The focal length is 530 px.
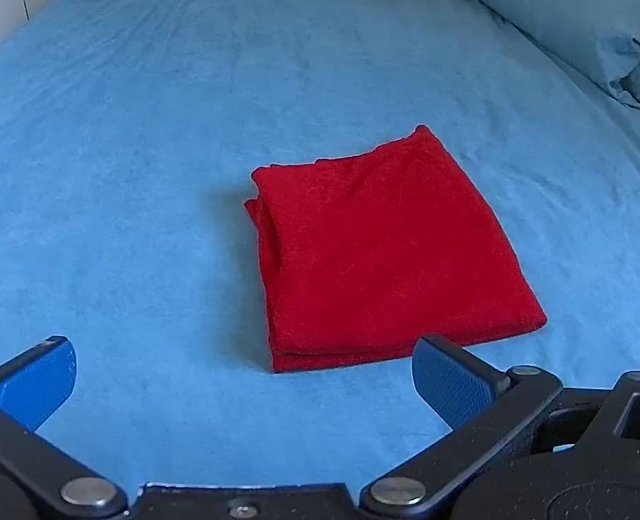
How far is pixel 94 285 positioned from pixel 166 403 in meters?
0.14

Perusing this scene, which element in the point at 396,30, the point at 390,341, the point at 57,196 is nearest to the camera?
the point at 390,341

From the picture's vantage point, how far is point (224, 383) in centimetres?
34.7

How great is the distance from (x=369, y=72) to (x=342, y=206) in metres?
0.38

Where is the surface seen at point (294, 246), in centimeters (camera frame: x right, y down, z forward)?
(-2.2, -1.1, 43.3)

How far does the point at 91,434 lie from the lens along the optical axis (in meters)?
0.31

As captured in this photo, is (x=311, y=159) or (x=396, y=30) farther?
(x=396, y=30)

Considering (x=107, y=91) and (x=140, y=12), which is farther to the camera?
(x=140, y=12)

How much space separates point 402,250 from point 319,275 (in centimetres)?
8.0

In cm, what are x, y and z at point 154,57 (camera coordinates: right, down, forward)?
(-28.2, -35.0, 82.1)

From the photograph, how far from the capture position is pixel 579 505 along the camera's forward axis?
2.31 inches

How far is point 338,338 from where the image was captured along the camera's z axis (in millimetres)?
365

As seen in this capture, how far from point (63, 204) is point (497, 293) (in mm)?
431

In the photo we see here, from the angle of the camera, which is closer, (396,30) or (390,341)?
(390,341)

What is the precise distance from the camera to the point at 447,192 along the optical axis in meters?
0.49

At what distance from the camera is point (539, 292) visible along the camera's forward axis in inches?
16.38

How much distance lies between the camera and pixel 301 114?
64.9cm

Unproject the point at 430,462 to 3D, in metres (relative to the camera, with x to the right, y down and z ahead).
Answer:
(0.017, 0.030, 0.072)

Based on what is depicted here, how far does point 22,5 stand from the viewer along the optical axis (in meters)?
1.31

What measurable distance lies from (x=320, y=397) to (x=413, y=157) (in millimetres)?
288

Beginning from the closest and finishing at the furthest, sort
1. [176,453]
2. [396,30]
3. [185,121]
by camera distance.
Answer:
[176,453], [185,121], [396,30]

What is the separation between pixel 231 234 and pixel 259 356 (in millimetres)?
141

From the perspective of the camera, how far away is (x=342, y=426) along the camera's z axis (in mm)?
325
